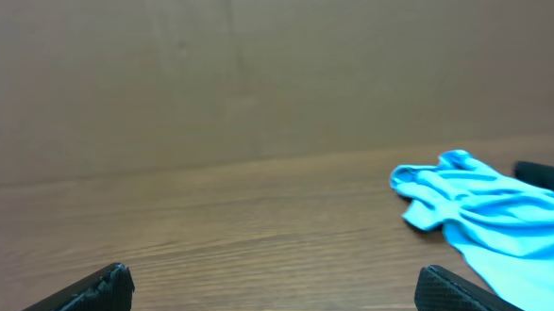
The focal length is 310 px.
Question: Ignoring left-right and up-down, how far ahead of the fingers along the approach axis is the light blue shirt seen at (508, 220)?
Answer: 20.3 cm

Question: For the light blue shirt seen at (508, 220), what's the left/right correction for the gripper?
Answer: right 25.0 cm

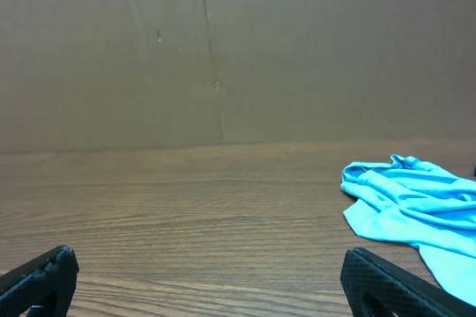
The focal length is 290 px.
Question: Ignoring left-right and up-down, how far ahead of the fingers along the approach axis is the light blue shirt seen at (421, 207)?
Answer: 22.2 cm

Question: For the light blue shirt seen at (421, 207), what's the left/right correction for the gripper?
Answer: right 26.1 cm

